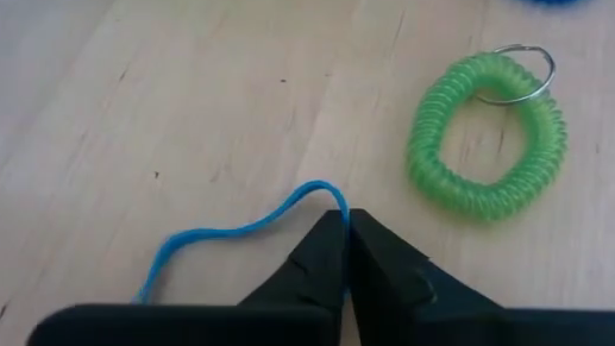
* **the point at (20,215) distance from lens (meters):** 0.100
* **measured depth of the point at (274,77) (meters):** 0.108
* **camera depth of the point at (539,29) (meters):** 0.107
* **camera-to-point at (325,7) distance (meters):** 0.115
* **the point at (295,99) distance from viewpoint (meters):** 0.106
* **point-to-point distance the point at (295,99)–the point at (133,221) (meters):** 0.053
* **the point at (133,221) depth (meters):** 0.098
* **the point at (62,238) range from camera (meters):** 0.098
